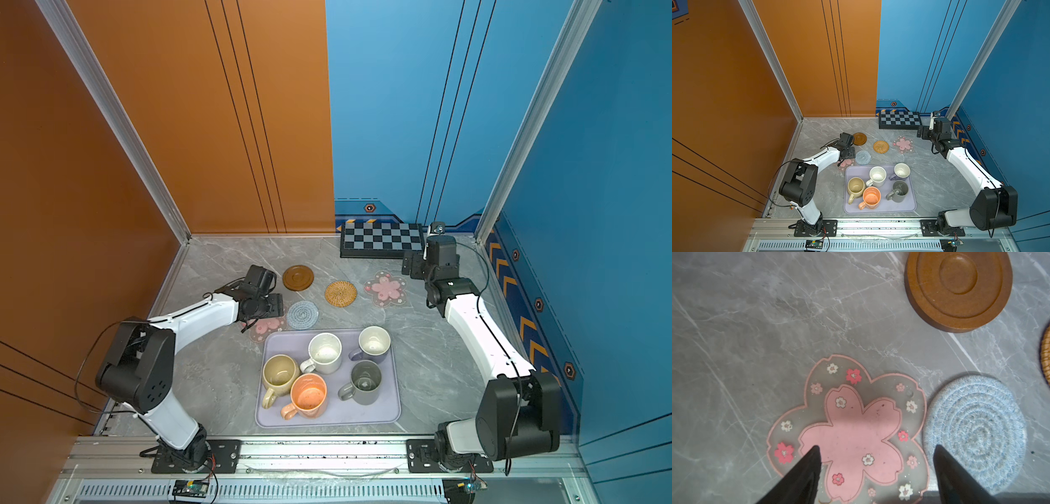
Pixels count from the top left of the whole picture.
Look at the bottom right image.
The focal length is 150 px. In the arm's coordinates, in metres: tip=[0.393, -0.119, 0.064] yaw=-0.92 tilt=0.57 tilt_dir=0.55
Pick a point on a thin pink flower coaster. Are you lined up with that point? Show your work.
Thin pink flower coaster: pixel (854, 430)
Spot straight below the gripper: (872, 430)
Gap right in the image ≈ -0.018 m
Gap up in the image ≈ 0.001 m
Image right, in the arm's axes = (cos(yaw), sin(yaw)) = (cos(-0.92), sin(-0.92)) = (0.606, -0.796)
Image up, in the arm's axes = (-sin(yaw), cos(yaw)) = (0.796, 0.606)
Move = gap right * image right + gap up * image up = -0.018 * (0.606, -0.796) + 0.001 * (0.796, 0.606) = (-0.010, 0.015) m
Target = tip + move = (0.393, -0.119) + (-0.010, 0.015) = (0.383, -0.104) m
Length of the move = sqrt((-0.010)^2 + 0.015^2) = 0.018 m
Lined up (within 0.02 m)? 0.018 < 0.02, so yes
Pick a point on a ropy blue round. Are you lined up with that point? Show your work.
Ropy blue round: pixel (975, 434)
Spot straight below the gripper: (872, 430)
Gap right in the image ≈ 0.100 m
Gap up in the image ≈ -0.003 m
Image right, in the arm's axes = (cos(yaw), sin(yaw)) = (cos(-0.92), sin(-0.92)) = (0.606, -0.796)
Image up, in the arm's axes = (-sin(yaw), cos(yaw)) = (0.796, 0.606)
Move = gap right * image right + gap up * image up = 0.100 * (0.606, -0.796) + (-0.003) * (0.796, 0.606) = (0.058, -0.081) m
Target = tip + move = (0.393, -0.119) + (0.058, -0.081) = (0.451, -0.200) m
Length of the move = sqrt(0.058^2 + (-0.081)^2) = 0.100 m
Lined up (within 0.02 m)? 0.100 >= 0.02, so no
